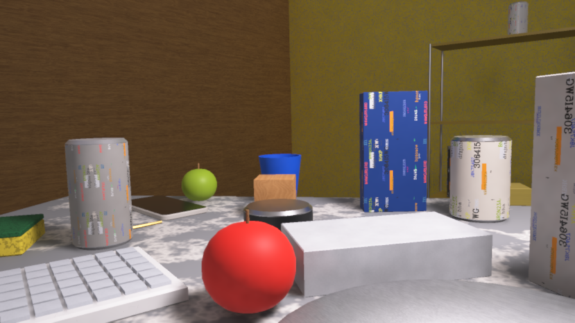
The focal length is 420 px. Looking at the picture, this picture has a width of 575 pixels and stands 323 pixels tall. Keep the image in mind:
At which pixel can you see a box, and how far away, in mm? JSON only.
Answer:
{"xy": [393, 151], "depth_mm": 609}

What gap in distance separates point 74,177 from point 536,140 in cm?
45.0

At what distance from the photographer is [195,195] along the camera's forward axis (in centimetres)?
71.3

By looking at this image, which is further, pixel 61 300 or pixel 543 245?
pixel 543 245

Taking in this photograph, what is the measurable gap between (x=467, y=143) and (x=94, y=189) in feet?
1.48

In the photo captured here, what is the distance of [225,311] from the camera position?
12.32 inches

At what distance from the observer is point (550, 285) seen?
1.098 ft

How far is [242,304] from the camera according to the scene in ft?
0.94

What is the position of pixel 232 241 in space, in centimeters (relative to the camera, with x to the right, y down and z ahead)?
(-3.8, 5.5, 29.1)

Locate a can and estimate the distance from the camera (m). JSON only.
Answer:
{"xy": [99, 192], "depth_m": 0.461}

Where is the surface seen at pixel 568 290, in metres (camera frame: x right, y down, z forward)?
(0.212, 0.098, 0.320)

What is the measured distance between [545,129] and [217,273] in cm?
27.3

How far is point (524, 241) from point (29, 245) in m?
0.55

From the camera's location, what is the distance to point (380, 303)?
0.29 metres

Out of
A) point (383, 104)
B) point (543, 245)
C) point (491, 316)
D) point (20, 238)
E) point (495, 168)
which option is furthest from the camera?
point (383, 104)

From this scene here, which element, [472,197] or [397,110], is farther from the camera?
[397,110]

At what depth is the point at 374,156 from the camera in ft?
2.00

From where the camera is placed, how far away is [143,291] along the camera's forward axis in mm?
318

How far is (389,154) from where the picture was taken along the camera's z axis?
610mm
